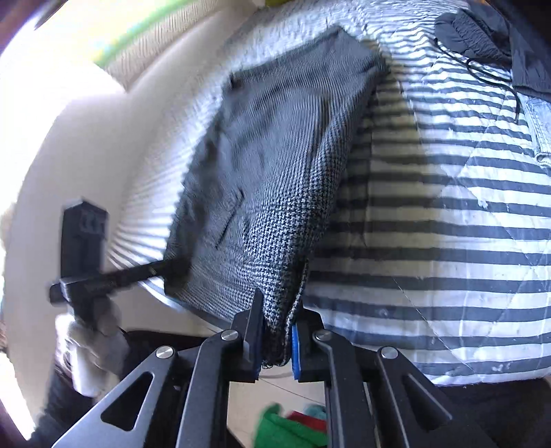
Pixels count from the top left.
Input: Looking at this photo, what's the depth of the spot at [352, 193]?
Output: Depth: 6.7 inches.
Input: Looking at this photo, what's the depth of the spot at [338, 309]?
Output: Depth: 5.9 inches.
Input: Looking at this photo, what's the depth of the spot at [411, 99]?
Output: Depth: 6.0 inches.
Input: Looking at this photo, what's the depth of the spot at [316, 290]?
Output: Depth: 6.5 inches.
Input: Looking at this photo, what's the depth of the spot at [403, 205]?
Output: Depth: 5.5 inches.
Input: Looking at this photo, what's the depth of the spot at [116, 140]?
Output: Depth: 21.8 inches.
